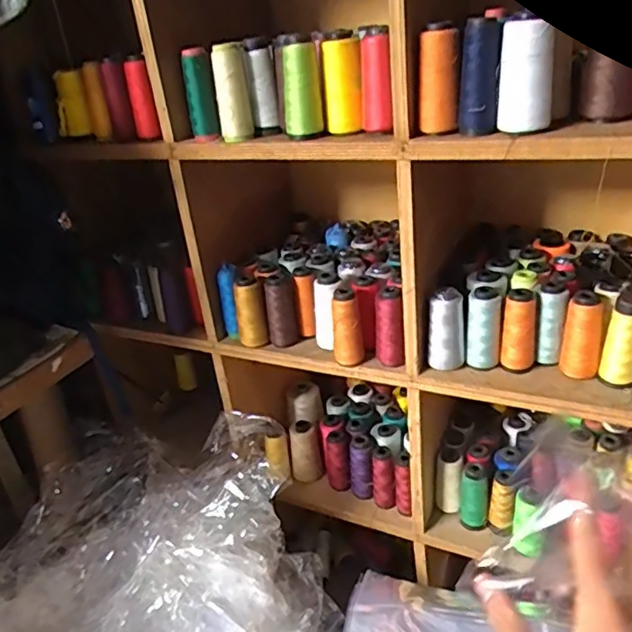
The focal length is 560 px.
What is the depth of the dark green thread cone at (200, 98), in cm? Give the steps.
Endpoints: (193, 47), (206, 139)
Actual size ≈ 12.2 cm
Apparent size = √((206 − 193)² + (139 − 47)²) = 93 px
Distance from the camera = focal length × actual size ÷ apparent size = 560 × 12.2 ÷ 93 = 73.5 cm
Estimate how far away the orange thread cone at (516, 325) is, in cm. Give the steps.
Endpoints: (521, 288), (516, 372)
Actual size ≈ 11.2 cm
Apparent size = √((521 − 516)² + (372 − 288)²) = 84 px
Distance from the camera = focal length × actual size ÷ apparent size = 560 × 11.2 ÷ 84 = 74.7 cm
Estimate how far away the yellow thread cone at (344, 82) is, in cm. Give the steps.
Endpoints: (339, 30), (343, 135)
Actual size ≈ 12.7 cm
Apparent size = √((343 − 339)² + (135 − 30)²) = 105 px
Distance from the camera = focal length × actual size ÷ apparent size = 560 × 12.7 ÷ 105 = 67.7 cm
